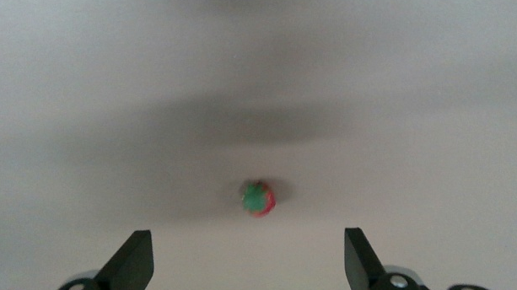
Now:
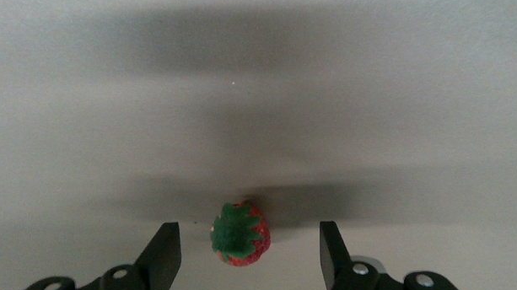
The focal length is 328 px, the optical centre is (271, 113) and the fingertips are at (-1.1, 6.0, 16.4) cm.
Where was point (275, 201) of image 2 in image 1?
[283, 181]
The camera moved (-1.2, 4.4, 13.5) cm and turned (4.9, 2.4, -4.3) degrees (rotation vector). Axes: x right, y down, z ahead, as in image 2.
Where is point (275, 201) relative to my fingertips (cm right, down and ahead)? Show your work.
Match in image 1: (283, 181)
Lens distortion: small, but the point shifts too little to triangulate reliably
Depth: about 18.4 cm
Right of the camera = (x - centre x) * depth / focal length = (275 - 271) * 18.4 / 328 = 0.2 cm
Down from the camera = (y - centre y) * depth / focal length = (201 - 113) * 18.4 / 328 = 4.9 cm
From the fingertips = (right, down, depth) - fingertips = (0.2, 4.9, 18.4) - (-1.1, 6.0, 16.4) = (1.3, -1.1, 2.0) cm
Is that point where the fingertips would close? no
